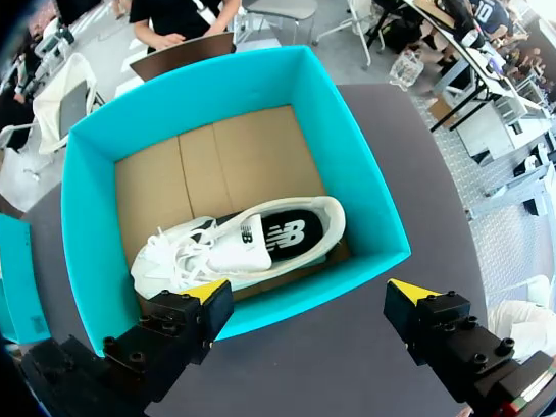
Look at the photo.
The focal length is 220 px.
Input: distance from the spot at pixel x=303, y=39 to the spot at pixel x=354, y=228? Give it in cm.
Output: 195.5 cm
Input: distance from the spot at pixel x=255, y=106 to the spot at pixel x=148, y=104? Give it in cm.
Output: 18.1 cm
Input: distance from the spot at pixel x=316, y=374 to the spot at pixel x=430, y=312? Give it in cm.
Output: 31.2 cm
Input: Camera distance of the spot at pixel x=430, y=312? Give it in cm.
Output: 5.8 cm
